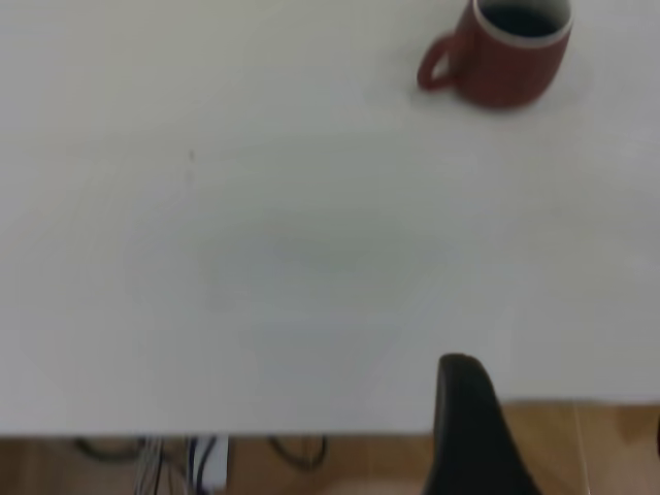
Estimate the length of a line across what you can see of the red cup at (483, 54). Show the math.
True size ≈ 10.7 cm
Opposite edges: (426, 54), (564, 54)
Size in the image = 564 - 426 = 138 px
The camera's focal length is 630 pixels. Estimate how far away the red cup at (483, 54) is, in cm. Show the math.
Distance from the camera = focal length × true size / size in the image = 630 × 10.7 / 138 = 48.8 cm
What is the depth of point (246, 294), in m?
0.482
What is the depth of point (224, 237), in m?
0.500
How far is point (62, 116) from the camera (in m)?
0.543
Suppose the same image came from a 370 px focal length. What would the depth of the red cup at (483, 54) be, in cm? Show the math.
Distance from the camera = focal length × true size / size in the image = 370 × 10.7 / 138 = 28.7 cm
